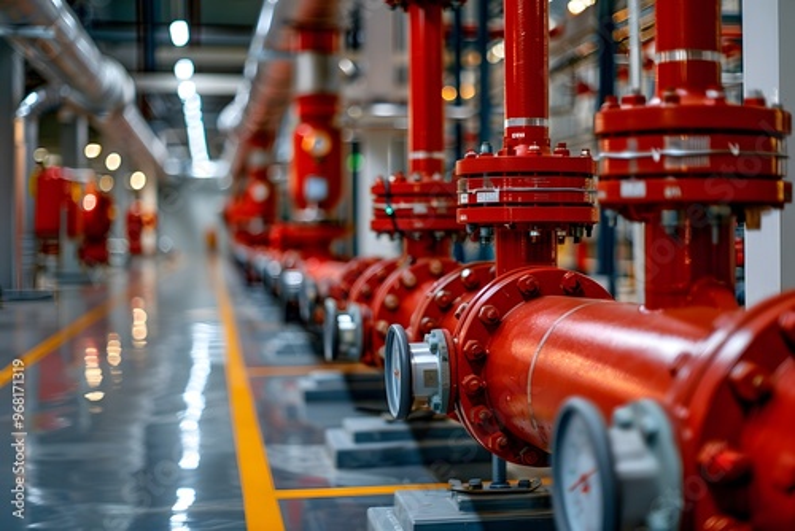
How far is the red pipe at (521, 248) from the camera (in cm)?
328.1
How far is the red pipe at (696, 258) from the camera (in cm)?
215.8
